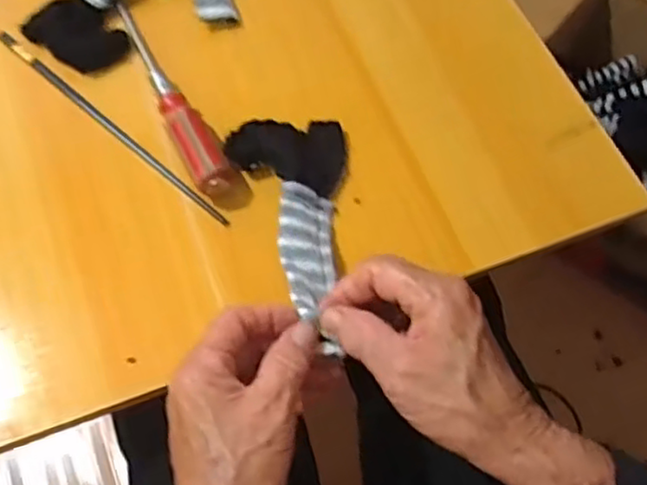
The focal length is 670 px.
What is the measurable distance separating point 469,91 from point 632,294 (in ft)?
1.846

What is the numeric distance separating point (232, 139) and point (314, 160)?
0.189 ft

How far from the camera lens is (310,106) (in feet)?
1.616

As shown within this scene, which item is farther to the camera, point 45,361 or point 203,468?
point 45,361

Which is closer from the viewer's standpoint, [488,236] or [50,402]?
[50,402]

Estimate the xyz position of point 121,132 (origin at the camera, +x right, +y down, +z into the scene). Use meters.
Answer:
(-0.143, -0.078, 0.472)

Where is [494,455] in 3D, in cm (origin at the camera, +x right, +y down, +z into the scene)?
(8.0, 9.9, 30.9)

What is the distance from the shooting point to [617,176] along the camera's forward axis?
45.9cm

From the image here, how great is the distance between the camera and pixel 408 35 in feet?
1.667

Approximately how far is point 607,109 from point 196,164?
68.6 centimetres

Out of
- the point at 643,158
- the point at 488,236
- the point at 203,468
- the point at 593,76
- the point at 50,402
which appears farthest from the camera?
the point at 593,76

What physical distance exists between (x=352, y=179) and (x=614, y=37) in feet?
2.362

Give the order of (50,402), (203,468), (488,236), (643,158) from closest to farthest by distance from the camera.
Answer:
(203,468) → (50,402) → (488,236) → (643,158)

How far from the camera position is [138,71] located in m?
0.493

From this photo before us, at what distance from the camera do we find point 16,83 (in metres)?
0.489

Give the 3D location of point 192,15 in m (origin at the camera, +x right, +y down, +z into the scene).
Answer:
(-0.101, -0.176, 0.514)

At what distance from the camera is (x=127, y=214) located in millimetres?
446

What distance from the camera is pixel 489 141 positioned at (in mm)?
477

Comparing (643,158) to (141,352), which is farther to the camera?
(643,158)

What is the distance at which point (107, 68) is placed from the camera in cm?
49.6

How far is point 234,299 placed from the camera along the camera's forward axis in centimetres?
42.3

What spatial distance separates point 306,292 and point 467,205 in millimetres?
139

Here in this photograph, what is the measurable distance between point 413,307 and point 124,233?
210 mm
